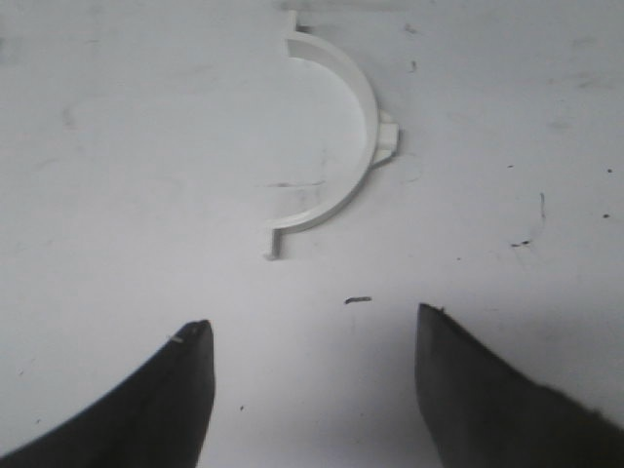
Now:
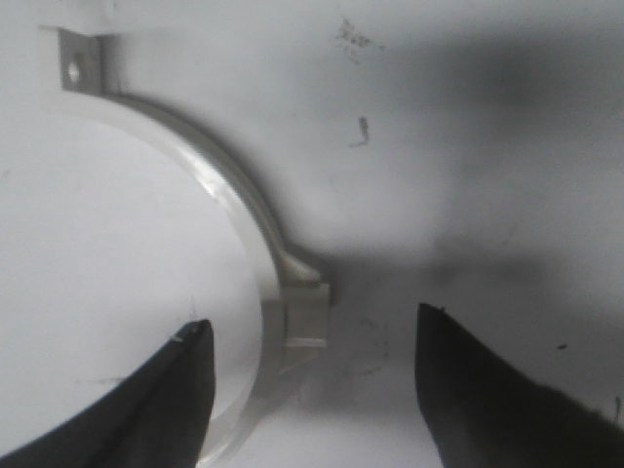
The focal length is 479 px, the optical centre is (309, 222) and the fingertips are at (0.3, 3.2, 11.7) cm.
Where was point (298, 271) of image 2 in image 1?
[386, 117]
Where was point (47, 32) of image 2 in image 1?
[288, 10]
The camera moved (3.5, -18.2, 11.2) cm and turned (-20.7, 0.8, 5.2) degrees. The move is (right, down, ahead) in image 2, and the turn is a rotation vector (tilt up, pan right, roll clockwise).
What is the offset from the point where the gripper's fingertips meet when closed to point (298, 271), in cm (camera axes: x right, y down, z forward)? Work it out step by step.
In image 1: (386, 117)
Lens distortion: small
Without the rotation = (386, 117) rotated by (20.7, -0.8, -5.2) degrees = (371, -97)
Disparity in y = -97 - 271 = -368 px
Pixels from centre = -97 - 222 = -319 px
Depth = (focal length * move down - pixels from centre * move ahead) / disparity = (479 * (-18.2) - (-319) * 11.2) / (-368) = (-8717.8 - (-3572.8)) / (-368) = -5145 / (-368) = 14.0 cm
Right of the camera = (x - centre x) * depth / focal length = (298 - 309) * 14.0 / 479 = -0.3 cm
Down from the camera = (y - centre y) * depth / focal length = (271 - 222) * 14.0 / 479 = 1.4 cm
Offset = (right, down, depth) - fingertips = (-0.3, 1.4, 14.0) - (0.3, 3.2, 11.7) = (-0.6, -1.8, 2.3) cm
If I closed now, would that point be between the fingertips? no
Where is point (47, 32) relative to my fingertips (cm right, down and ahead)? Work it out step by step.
In image 1: (288, 10)
Lens distortion: small
Without the rotation = (288, 10) rotated by (20.7, -0.8, -5.2) degrees = (240, -246)
Disparity in y = -246 - 32 = -278 px
Pixels from centre = -246 - 222 = -468 px
Depth = (focal length * move down - pixels from centre * move ahead) / disparity = (479 * (-18.2) - (-468) * 11.2) / (-278) = (-8717.8 - (-5241.6)) / (-278) = -3476.2 / (-278) = 12.5 cm
Right of the camera = (x - centre x) * depth / focal length = (47 - 309) * 12.5 / 479 = -6.8 cm
Down from the camera = (y - centre y) * depth / focal length = (32 - 222) * 12.5 / 479 = -5.0 cm
Offset = (right, down, depth) - fingertips = (-6.8, -5.0, 12.5) - (0.3, 3.2, 11.7) = (-7.1, -8.2, 0.8) cm
If I closed now, would that point be between the fingertips? no
